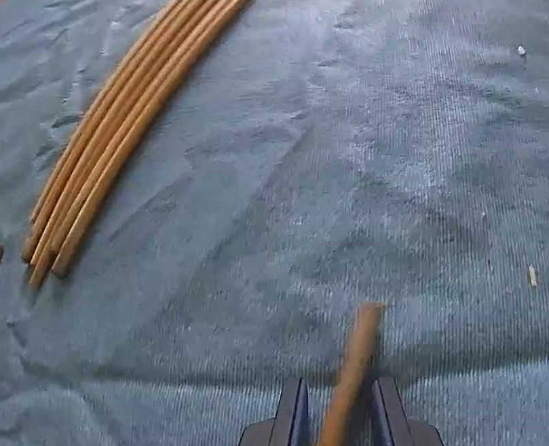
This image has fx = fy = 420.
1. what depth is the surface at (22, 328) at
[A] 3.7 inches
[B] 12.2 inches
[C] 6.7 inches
[C] 6.7 inches
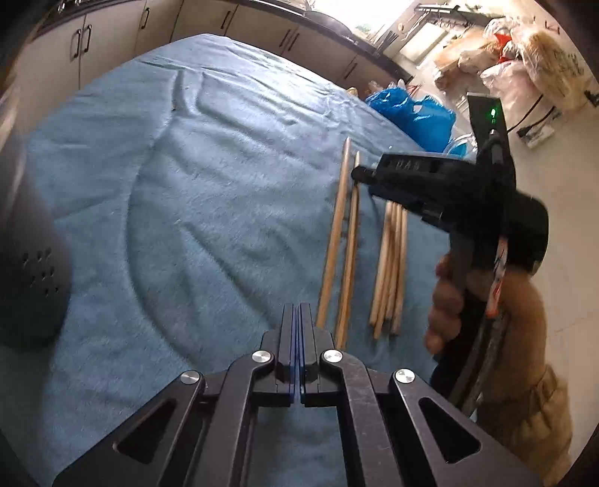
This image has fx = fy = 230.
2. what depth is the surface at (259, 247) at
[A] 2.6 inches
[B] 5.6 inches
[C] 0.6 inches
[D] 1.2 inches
[B] 5.6 inches
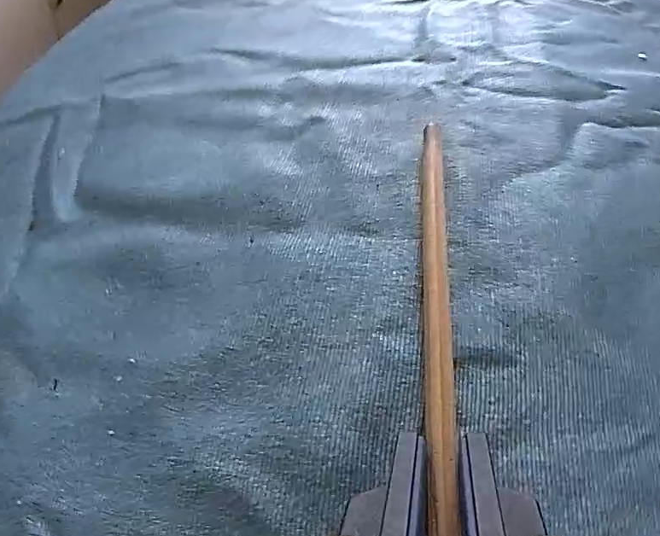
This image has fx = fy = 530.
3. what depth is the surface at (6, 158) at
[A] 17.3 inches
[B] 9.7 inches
[B] 9.7 inches
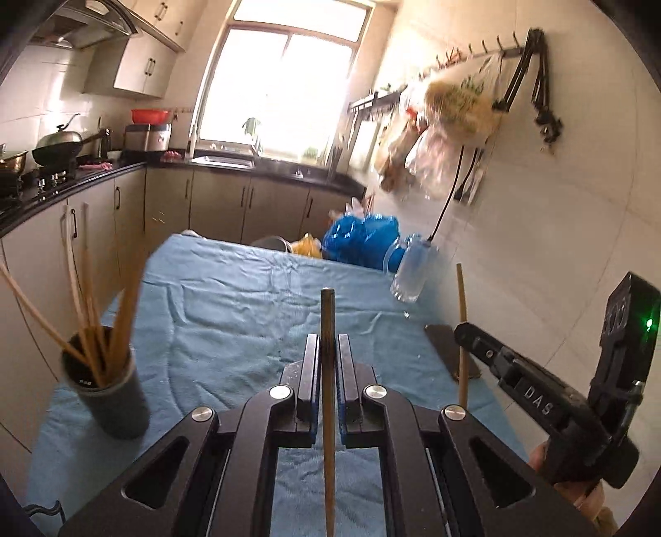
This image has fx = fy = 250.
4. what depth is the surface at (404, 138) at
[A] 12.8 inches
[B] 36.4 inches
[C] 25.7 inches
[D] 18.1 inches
[B] 36.4 inches
